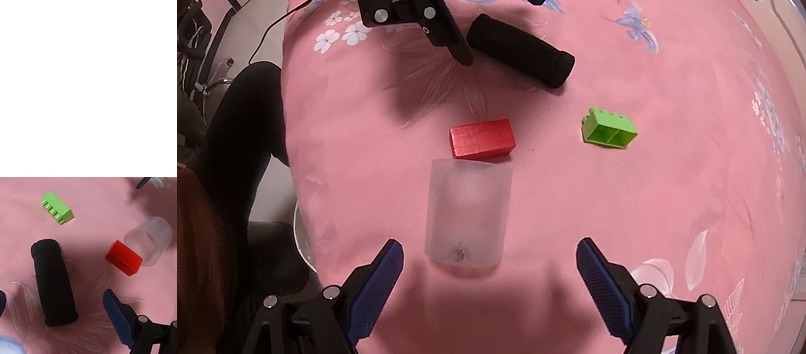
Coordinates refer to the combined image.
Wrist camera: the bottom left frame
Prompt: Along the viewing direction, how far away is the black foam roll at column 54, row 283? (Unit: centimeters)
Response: Approx. 11.8 centimeters.

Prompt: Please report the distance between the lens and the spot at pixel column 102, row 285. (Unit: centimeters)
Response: Approx. 15.4 centimeters.

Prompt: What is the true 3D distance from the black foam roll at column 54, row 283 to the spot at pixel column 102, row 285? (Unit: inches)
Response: Approx. 2.3 inches.

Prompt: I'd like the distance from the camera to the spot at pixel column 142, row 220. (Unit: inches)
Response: Approx. 7.5 inches.

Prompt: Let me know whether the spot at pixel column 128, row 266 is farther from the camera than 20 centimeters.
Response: No.

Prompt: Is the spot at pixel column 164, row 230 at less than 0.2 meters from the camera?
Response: Yes.

